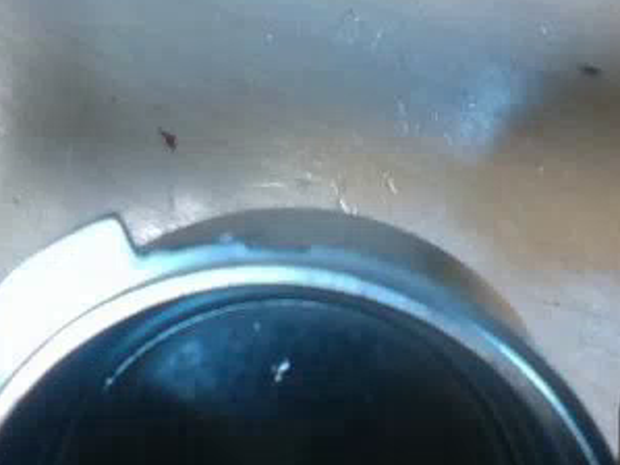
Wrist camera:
In this image, which is closer: the point at (247,308) or the point at (562,189)? Format: JSON
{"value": "point at (247,308)"}
Work out how far the point at (359,385) is from the camera's viewpoint. (in millimetres) Format: JSON
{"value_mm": 119}
Which is farther from the spot the photo was taken from, the point at (276,7) or the point at (212,318)? Format: JSON
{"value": "point at (276,7)"}
